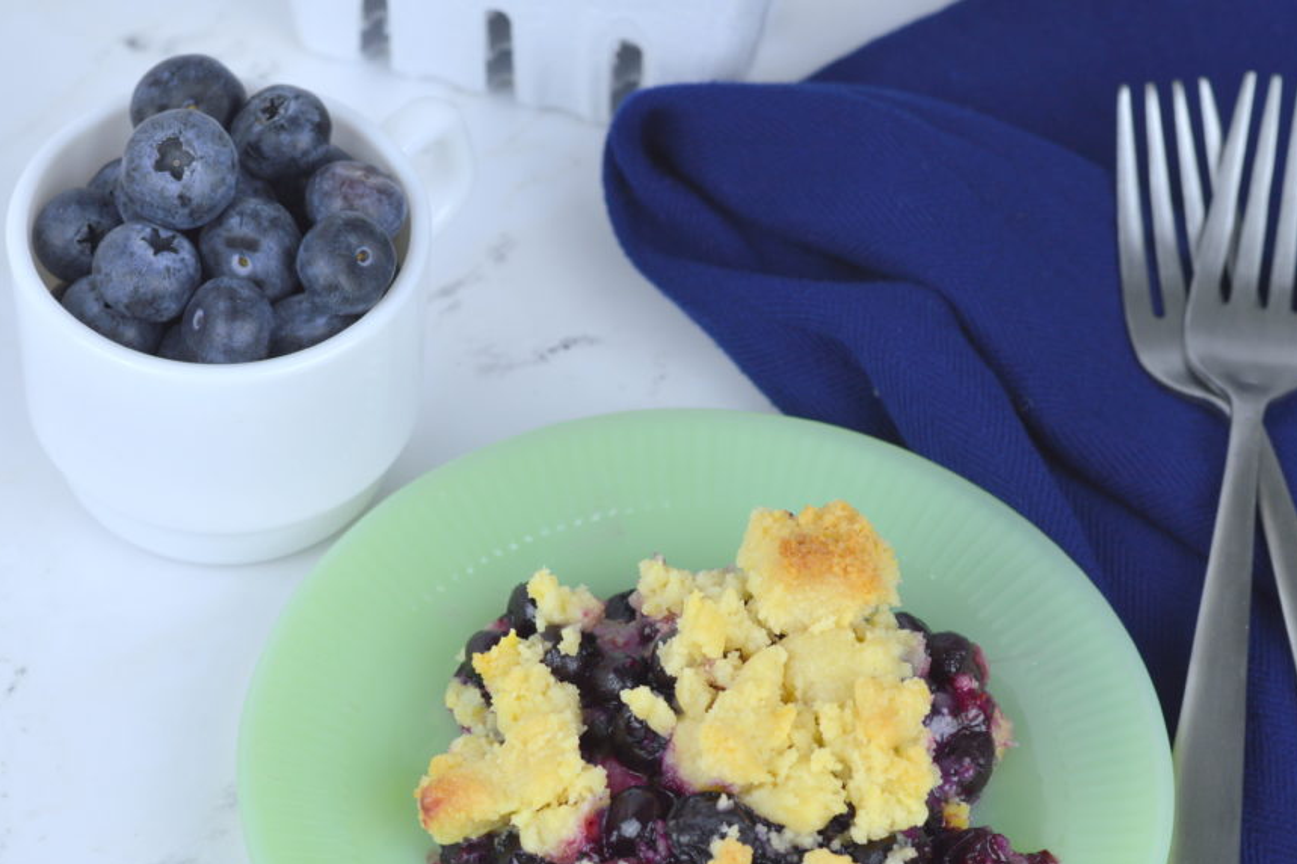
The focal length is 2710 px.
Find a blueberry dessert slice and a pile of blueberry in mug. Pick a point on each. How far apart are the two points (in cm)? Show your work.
Blueberry dessert slice: at (725, 754), depth ≈ 43.6 cm
Pile of blueberry in mug: at (221, 224), depth ≈ 46.7 cm
Difference across the image ≈ 12.4 cm
Depth difference = 46.7 - 43.6 = 3.1 cm
Straight-line distance = sqrt(difference across the image^2 + depth difference^2) = sqrt(12.4^2 + 3.1^2) = 12.8 cm
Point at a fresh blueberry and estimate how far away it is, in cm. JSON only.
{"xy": [178, 169], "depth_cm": 45.6}
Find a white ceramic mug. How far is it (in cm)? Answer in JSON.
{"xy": [239, 413], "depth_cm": 46.3}
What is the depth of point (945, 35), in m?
0.608
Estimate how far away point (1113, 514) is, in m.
0.528
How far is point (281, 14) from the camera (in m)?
0.612
